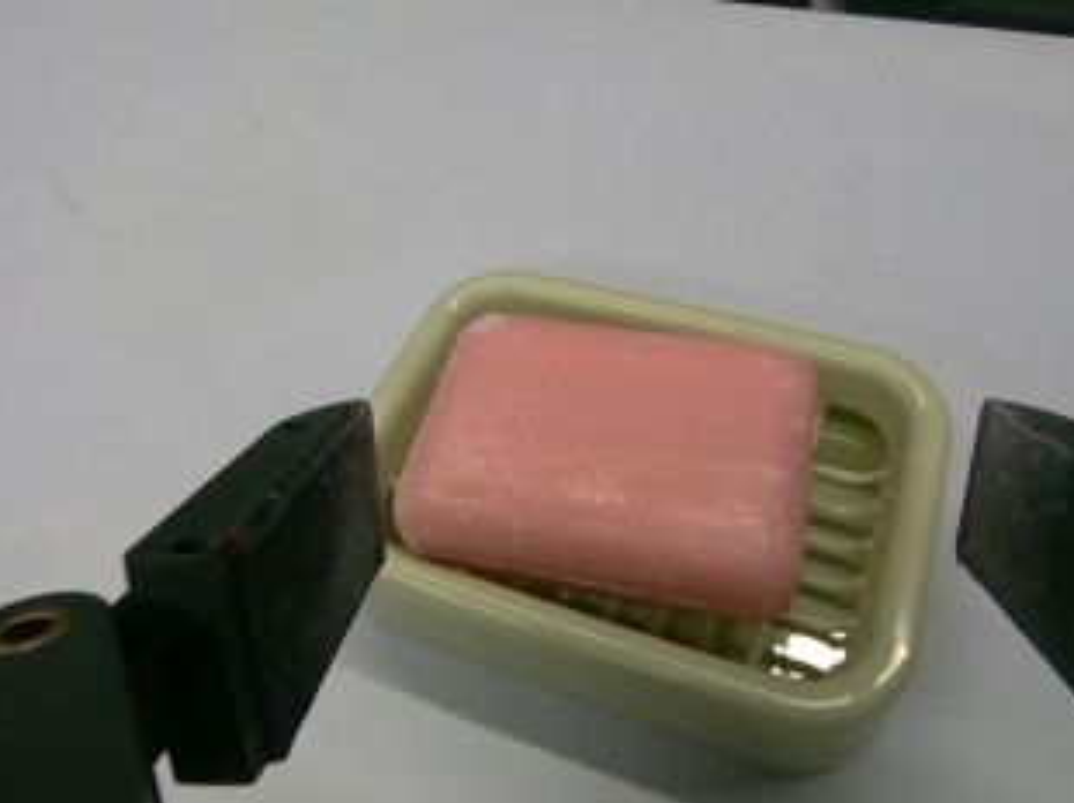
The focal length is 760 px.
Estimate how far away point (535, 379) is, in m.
0.15
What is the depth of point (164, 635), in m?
0.06
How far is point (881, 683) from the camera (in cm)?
12.6
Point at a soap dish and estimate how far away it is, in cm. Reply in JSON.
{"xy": [871, 666], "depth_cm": 12.8}
